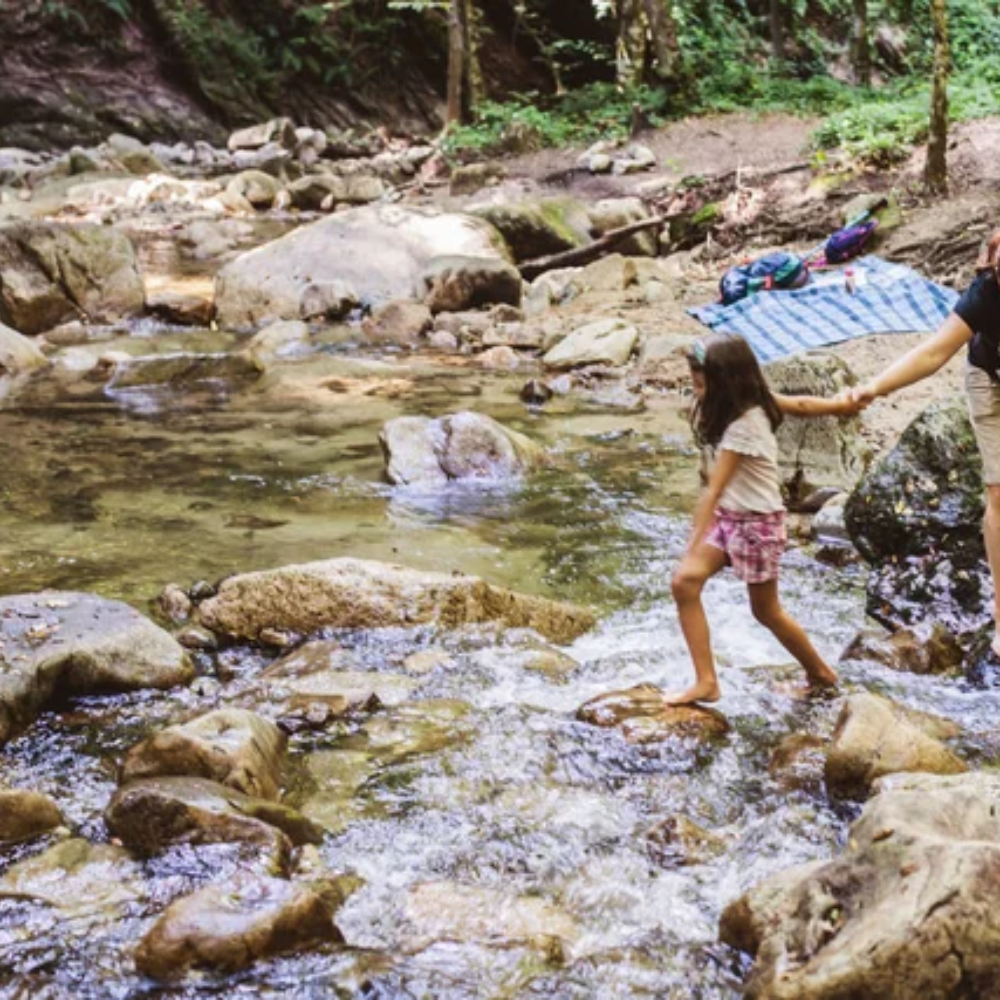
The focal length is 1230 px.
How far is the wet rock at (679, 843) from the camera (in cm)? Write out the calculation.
Edge pixels: (643, 839), (724, 840)
Physical size ~ 25.9 cm
Size in the image = sqrt((724 - 643)**2 + (840 - 839)**2) = 81 px
Distance from the camera = focal length * physical size / size in the image = 1230 * 25.9 / 81 = 393.3 cm
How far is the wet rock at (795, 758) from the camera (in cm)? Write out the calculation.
Edge pixels: (769, 761), (824, 761)
Physical size ~ 20.1 cm
Size in the image = 824 - 769 = 55 px
Distance from the camera = focal length * physical size / size in the image = 1230 * 20.1 / 55 = 449.5 cm
